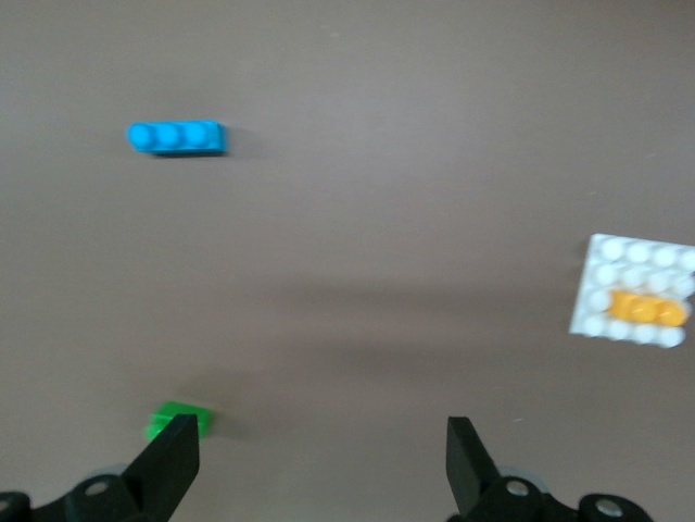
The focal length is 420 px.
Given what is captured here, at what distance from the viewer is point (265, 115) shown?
0.505m

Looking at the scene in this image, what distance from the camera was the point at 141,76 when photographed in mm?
502

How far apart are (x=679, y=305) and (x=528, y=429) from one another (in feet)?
0.782

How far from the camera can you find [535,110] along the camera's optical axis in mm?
492

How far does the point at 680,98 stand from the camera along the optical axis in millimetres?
483

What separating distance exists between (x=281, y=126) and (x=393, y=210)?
6.64 inches

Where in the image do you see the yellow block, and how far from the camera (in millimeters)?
(646,308), 495 millimeters

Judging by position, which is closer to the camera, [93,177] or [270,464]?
[93,177]

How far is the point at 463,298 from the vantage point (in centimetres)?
53.3

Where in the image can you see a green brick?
(174,410)

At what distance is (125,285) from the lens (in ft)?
1.791

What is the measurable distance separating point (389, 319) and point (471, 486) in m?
0.424

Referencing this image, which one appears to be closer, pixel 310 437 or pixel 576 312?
pixel 576 312

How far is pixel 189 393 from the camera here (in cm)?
56.7

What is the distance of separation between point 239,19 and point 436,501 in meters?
0.671

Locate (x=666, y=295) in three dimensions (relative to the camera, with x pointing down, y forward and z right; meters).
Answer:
(0.036, 0.507, 0.384)

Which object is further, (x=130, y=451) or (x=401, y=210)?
(x=130, y=451)

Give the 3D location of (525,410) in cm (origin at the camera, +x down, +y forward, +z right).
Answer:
(19.2, 55.6, 23.1)

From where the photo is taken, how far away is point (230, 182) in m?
0.520
